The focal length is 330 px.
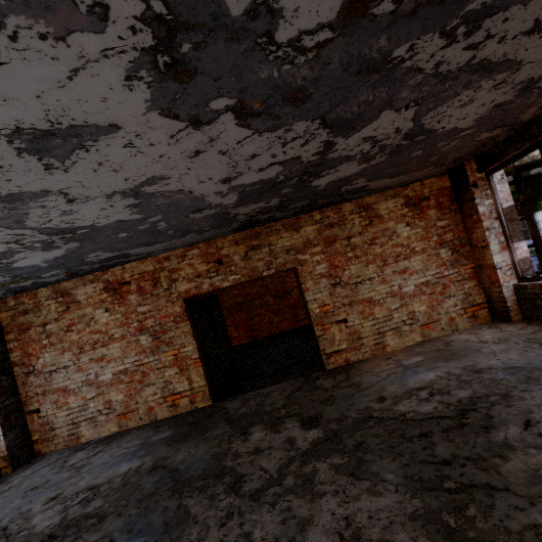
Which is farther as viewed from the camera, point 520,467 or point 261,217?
point 261,217

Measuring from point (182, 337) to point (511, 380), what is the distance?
5.48 m

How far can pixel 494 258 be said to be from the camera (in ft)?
20.0

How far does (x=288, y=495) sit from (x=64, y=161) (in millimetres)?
3356

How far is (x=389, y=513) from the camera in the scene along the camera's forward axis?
7.39 feet

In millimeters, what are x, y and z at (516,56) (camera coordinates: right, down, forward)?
(2216, -1920, 2961)

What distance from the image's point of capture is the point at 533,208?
33977mm

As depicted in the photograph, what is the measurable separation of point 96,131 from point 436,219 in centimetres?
641

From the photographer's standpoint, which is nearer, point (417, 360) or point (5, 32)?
point (5, 32)

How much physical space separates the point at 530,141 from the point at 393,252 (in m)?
2.77

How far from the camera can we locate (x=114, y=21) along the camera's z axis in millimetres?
1643

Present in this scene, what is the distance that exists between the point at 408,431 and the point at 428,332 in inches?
149

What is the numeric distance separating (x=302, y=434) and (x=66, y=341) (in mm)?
5267

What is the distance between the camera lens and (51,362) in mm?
6631

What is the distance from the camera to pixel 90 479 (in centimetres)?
453

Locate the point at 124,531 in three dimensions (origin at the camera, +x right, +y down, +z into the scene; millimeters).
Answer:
(-1383, 2465, 3029)

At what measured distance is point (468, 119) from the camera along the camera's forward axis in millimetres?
4128

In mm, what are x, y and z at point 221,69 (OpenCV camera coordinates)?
(-307, -1262, 2131)

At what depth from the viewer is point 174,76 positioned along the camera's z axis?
6.84 ft

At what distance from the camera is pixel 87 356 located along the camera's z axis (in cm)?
663

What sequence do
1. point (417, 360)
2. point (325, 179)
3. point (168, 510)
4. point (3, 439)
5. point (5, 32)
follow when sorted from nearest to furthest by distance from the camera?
1. point (5, 32)
2. point (168, 510)
3. point (325, 179)
4. point (417, 360)
5. point (3, 439)

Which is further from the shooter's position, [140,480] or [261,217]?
[261,217]

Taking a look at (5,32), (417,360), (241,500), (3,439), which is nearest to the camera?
(5,32)
